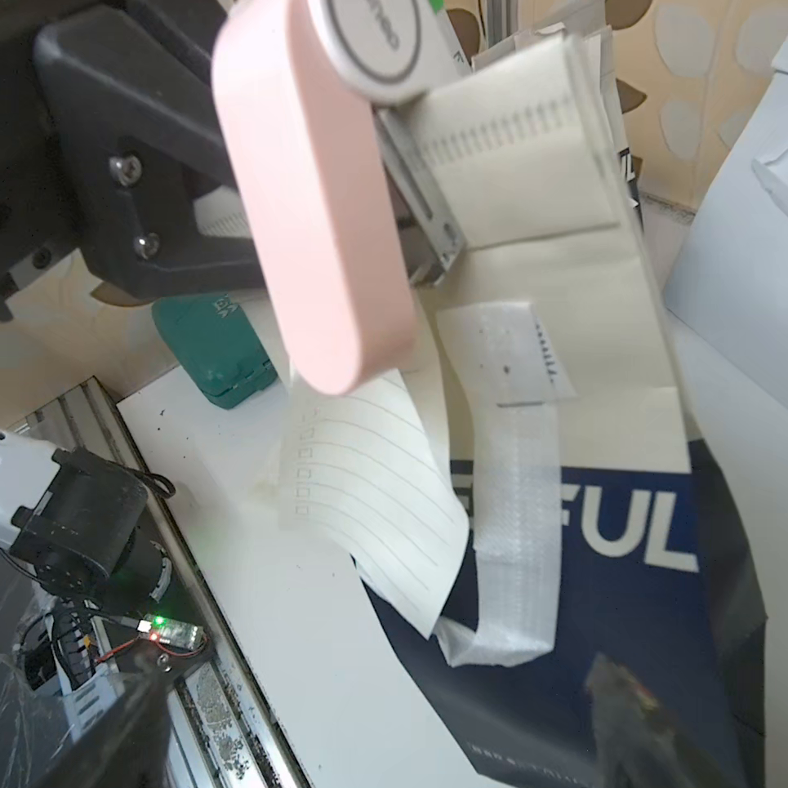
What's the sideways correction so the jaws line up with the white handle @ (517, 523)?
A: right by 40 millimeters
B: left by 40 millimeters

A

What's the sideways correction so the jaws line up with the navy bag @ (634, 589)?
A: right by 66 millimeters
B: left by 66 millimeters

A

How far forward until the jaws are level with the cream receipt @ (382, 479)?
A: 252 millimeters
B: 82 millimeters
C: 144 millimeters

B

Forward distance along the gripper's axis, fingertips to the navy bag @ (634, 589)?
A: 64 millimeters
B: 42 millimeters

B

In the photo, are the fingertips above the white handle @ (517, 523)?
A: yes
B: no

B

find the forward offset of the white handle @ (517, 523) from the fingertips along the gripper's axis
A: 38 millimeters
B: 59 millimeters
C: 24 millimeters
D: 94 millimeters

B

